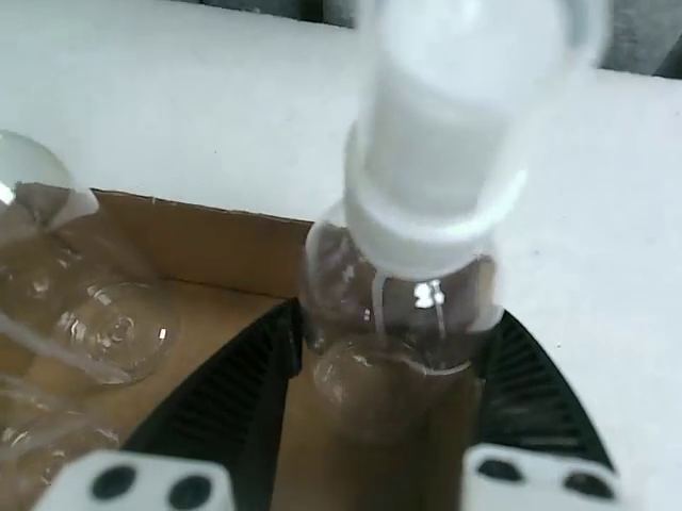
Input: If you measured straight from the spot at (107,432) to the spot at (370,494) with a ruler, what would you get?
a. 16.2 cm b. 9.4 cm
Output: b.
Input: How far away from the viewer does the spot at (45,411) sit?
a. 10.9 cm b. 17.1 cm c. 4.4 cm d. 6.9 cm
Output: b.
Input: Compute the depth of the spot at (122,128) in camera coordinates.
a. 11.3 cm b. 22.9 cm
Output: b.
Input: From the camera, how far is the spot at (167,475)?
a. 7.3 cm b. 14.2 cm
Output: a.
